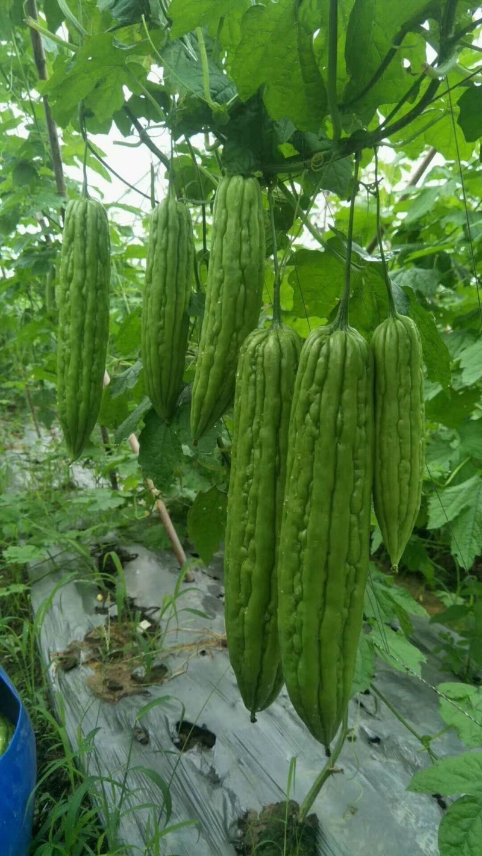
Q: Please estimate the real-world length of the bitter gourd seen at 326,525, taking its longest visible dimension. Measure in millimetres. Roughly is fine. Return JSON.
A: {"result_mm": 268}
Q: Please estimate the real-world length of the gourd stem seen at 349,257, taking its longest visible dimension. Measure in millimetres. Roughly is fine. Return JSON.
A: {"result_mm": 121}
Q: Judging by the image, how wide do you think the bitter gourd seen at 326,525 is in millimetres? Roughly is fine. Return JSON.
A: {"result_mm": 56}
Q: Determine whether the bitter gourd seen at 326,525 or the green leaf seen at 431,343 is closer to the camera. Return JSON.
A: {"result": "bitter gourd"}
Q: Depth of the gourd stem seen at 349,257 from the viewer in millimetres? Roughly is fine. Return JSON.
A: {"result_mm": 507}
